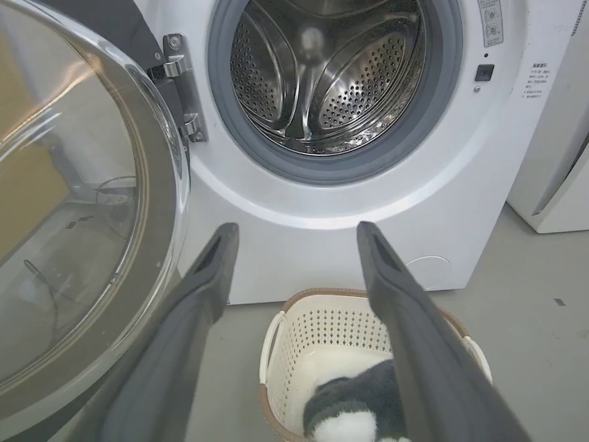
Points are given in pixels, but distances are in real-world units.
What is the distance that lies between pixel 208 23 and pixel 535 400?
0.790 meters

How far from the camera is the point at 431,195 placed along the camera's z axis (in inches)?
19.73

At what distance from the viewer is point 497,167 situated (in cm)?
46.8

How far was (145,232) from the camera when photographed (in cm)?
34.1

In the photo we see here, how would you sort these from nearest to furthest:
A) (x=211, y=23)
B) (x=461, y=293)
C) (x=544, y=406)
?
1. (x=211, y=23)
2. (x=544, y=406)
3. (x=461, y=293)

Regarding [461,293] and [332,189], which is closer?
[332,189]

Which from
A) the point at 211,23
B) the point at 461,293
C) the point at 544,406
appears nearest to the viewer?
the point at 211,23

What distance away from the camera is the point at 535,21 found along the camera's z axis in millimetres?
340

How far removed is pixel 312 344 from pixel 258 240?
0.236 meters

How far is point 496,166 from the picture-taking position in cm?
46.7

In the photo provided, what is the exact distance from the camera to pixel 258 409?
534 mm

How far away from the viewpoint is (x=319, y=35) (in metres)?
0.691

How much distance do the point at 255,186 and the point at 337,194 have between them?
5.57 inches

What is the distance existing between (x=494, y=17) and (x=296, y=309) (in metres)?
0.518

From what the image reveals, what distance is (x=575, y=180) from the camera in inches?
26.83

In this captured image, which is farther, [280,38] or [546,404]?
[280,38]

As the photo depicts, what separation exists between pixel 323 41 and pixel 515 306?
76.0 centimetres

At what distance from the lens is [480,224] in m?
0.544

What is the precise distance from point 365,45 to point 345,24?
0.065m

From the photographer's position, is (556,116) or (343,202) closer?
(343,202)

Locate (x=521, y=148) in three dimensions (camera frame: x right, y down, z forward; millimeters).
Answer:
(357, -114, 447)

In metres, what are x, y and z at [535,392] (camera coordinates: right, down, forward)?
(0.435, 0.311, 0.513)

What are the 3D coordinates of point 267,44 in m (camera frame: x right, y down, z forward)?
(-0.066, -0.420, 0.698)
